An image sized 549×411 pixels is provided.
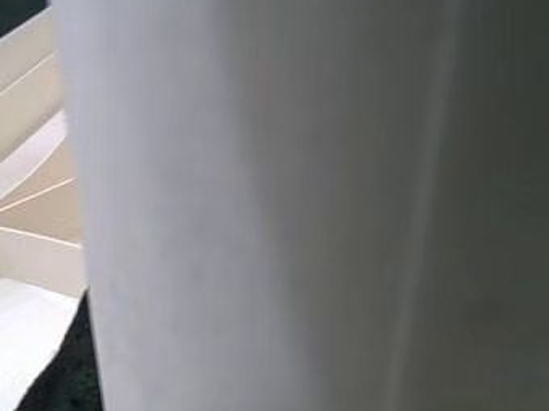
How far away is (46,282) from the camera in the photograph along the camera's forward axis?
28.5 cm

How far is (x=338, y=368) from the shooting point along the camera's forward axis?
0.187 ft

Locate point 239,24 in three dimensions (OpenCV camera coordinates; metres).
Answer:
(-0.003, -0.015, 0.053)

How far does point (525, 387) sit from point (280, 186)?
28 mm

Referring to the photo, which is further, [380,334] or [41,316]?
[41,316]

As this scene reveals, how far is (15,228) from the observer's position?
30.0cm

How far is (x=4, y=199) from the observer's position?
32.3 centimetres

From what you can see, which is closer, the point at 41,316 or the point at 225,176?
the point at 225,176

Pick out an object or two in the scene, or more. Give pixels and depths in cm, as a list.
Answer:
- fat white plastic leg (393, 242): 5.5 cm

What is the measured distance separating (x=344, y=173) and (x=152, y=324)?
0.02m

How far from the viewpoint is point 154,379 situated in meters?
0.06

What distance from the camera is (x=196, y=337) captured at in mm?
59

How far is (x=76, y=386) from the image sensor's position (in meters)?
0.07

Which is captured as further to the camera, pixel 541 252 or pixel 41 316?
pixel 41 316

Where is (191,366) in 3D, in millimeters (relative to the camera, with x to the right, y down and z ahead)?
(-8, 15, 60)

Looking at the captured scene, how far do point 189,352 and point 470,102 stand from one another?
0.108 ft

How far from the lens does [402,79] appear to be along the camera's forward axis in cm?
5.4
